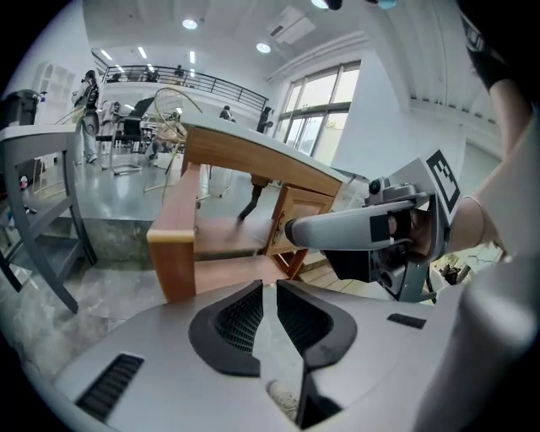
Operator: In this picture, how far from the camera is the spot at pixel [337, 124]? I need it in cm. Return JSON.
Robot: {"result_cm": 250.5}
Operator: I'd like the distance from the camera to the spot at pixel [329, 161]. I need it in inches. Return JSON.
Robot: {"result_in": 108.5}
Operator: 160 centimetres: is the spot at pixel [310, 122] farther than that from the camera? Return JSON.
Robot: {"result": true}
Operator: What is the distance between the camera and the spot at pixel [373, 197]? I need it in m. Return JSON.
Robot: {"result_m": 0.124}
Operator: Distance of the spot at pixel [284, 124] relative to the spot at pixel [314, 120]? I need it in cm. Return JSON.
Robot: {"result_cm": 146.4}
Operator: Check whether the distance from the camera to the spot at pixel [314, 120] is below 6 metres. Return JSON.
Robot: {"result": true}
